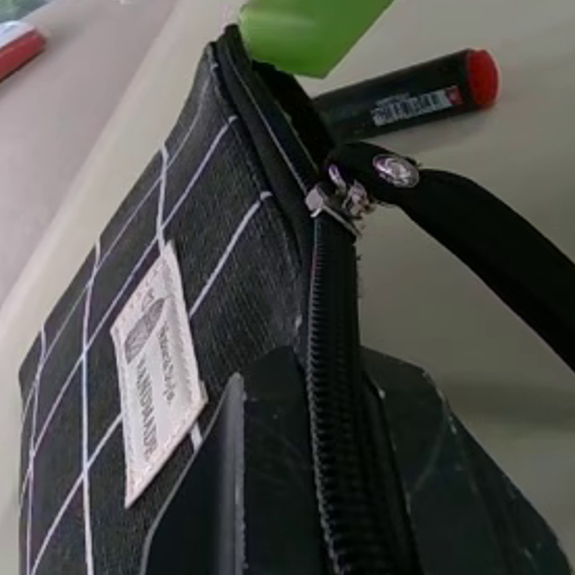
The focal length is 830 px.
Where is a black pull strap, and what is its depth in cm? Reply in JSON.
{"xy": [517, 263], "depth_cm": 11.7}
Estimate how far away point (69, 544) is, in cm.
16.0
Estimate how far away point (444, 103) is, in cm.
24.6
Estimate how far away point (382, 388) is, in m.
0.081
